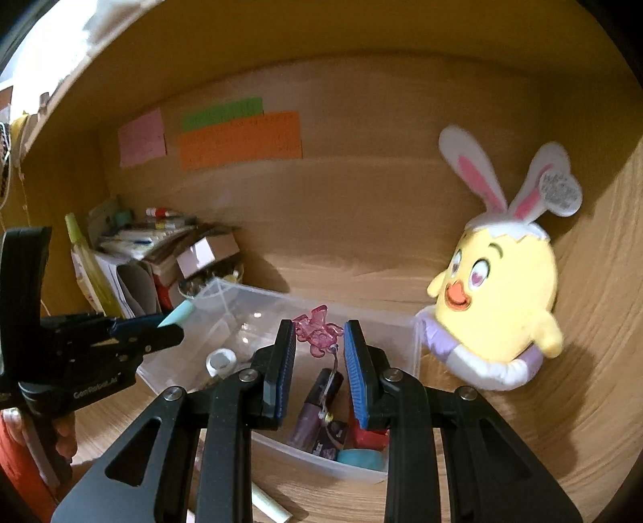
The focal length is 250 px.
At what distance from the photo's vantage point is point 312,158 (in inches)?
11.52

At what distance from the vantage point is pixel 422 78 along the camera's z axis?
0.204m

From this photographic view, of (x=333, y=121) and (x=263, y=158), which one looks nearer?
(x=333, y=121)

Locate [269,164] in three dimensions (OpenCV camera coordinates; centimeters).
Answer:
(-6.3, -13.7, 30.9)

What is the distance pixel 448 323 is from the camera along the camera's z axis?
0.218 metres

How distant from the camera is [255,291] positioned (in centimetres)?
29.0

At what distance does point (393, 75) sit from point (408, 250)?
228 millimetres

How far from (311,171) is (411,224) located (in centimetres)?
14.6

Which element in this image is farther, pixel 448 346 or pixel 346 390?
pixel 346 390

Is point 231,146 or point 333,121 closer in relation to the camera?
point 333,121

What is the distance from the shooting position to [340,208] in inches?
12.58

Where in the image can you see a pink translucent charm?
[318,329]

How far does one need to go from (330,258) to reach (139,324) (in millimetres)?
265

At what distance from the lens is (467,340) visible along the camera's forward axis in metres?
0.192

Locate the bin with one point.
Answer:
[414, 354]

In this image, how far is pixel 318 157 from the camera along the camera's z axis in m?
0.291

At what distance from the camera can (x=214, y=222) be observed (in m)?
0.377

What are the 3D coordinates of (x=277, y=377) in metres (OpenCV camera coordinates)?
(-0.013, 0.036, 0.075)

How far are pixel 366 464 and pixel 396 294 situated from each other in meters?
0.259
